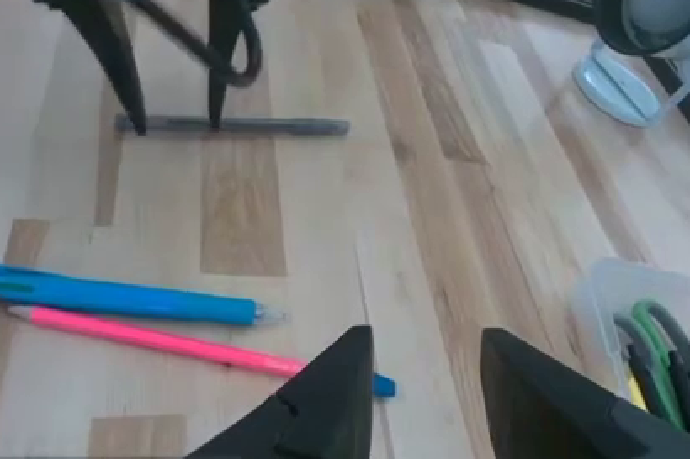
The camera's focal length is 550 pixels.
Q1. In a frame centered on the pen located at [74, 323] with image x pointing right, is the x coordinate of the blue cap located at [384, 387] positive or negative?
A1. positive

Q2. To line the blue cap located at [384, 387] up horizontally with the pen located at [74, 323] in the image, which way should it slide, left or right?
A2. left

